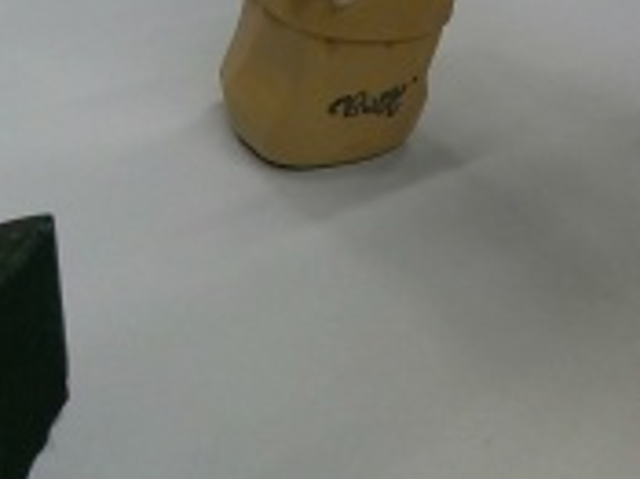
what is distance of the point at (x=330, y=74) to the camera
About 11 inches.
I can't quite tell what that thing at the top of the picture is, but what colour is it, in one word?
Tan
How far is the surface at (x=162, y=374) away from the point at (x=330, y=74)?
Roughly 5 inches.
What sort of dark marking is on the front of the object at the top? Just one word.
Writing
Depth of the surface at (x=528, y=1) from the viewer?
Close to 19 inches.
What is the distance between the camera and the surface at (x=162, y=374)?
The surface at (x=162, y=374) sits about 9 inches away.
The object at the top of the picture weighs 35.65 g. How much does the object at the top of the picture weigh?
It weighs 35.65 g.
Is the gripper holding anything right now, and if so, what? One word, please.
Nothing
